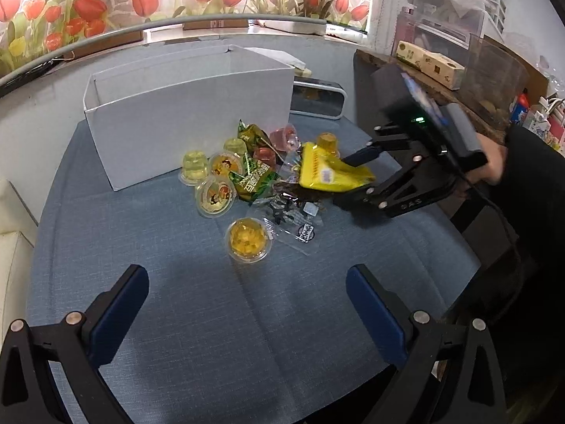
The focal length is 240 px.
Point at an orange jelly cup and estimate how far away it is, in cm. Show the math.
Pixel: (248, 241)
Endpoints: (226, 243), (270, 237)
Size in pixels = sqrt((270 - 226)^2 + (243 - 237)^2) = 44 px
True size ≈ 4.3 cm
Depth = focal length * true size / size in pixels = 240 * 4.3 / 44 = 23.5 cm
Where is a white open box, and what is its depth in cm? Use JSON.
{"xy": [184, 102], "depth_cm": 25.9}
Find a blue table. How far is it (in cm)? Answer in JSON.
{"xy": [215, 317], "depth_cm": 18.6}
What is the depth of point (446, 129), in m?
0.148
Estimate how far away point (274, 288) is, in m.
0.208
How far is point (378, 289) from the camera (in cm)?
8.1
